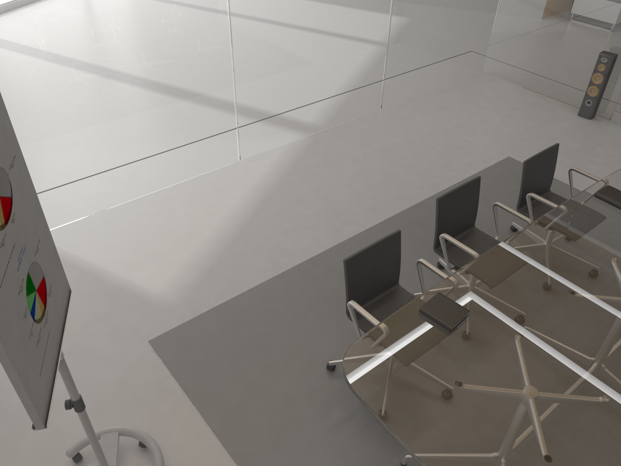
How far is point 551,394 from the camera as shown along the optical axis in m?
2.27

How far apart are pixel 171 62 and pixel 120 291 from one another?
5.93 ft

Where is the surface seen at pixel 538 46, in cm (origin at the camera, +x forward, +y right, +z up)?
(627, 265, 217)

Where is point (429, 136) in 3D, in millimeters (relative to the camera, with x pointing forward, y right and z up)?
(5580, 1230, 1004)

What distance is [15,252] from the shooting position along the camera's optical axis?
1.69 m

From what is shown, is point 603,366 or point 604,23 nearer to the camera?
point 603,366

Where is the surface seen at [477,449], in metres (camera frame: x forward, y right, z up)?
(2.07, 0.64, -0.83)

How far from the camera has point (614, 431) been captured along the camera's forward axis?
2136 mm

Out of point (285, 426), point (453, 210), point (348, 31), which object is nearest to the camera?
point (285, 426)

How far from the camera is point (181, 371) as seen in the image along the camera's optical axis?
3201mm

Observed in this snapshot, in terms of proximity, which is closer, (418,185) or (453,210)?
(453,210)

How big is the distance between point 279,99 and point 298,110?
286mm

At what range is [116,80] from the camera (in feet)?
13.0

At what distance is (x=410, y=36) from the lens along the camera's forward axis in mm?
5766

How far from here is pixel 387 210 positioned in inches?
178

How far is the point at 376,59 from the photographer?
5.62 m

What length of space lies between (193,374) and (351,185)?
2318 mm

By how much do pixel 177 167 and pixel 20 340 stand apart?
3204 millimetres

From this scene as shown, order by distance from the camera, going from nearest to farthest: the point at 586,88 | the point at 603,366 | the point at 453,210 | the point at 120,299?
the point at 603,366, the point at 453,210, the point at 120,299, the point at 586,88

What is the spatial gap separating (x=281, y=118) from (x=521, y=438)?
379 centimetres

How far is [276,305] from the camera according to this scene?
364cm

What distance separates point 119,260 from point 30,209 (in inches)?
85.3

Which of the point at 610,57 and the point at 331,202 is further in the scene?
the point at 610,57
